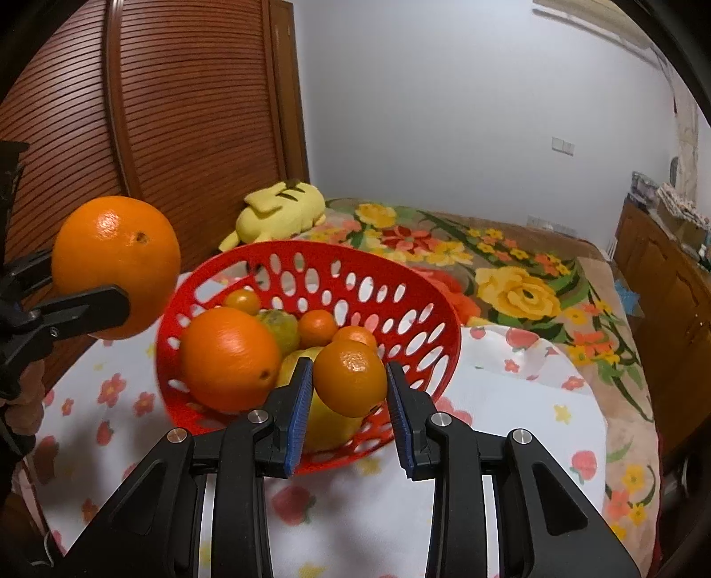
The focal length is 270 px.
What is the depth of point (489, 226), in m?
1.096
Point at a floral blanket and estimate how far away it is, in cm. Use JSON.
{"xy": [546, 283], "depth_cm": 78.1}
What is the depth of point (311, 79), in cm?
166.5
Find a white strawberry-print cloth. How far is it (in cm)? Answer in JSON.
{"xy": [359, 520], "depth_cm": 15.4}
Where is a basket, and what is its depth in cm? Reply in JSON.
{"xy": [366, 290], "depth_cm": 30.9}
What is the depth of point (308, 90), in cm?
174.1
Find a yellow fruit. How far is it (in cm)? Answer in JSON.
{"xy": [349, 372], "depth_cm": 10.5}
